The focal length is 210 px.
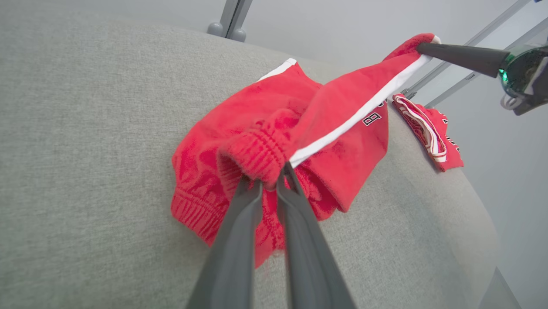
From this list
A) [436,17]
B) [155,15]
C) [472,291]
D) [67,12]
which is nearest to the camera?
[67,12]

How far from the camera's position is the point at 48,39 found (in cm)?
18.6

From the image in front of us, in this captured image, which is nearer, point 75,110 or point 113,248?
point 113,248

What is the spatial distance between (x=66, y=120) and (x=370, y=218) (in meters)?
0.295

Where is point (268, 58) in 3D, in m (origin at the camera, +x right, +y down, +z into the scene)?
(-0.008, -0.153, 0.334)

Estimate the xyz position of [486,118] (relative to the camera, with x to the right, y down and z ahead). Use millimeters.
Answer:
(950, -162, 914)

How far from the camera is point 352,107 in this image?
17.9 centimetres

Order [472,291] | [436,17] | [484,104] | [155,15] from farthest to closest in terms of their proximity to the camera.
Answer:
[484,104] → [436,17] → [155,15] → [472,291]

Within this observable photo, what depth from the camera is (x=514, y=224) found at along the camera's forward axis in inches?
32.26

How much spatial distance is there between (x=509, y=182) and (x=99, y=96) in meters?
1.303

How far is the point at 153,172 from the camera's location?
162 millimetres

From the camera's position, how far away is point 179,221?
0.153 metres

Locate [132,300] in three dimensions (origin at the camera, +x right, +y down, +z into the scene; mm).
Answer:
(-81, 84, 122)

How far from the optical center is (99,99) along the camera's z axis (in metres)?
0.174

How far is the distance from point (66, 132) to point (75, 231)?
7.5 centimetres

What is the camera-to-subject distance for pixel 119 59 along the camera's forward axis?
0.208 meters

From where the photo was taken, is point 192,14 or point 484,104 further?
point 484,104

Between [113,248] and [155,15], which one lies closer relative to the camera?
[113,248]

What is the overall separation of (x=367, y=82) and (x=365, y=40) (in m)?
0.696

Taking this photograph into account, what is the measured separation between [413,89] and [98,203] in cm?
132.7

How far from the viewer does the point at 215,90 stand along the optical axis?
238 mm

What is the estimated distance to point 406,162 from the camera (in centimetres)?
34.5

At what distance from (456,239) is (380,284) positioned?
0.658 feet
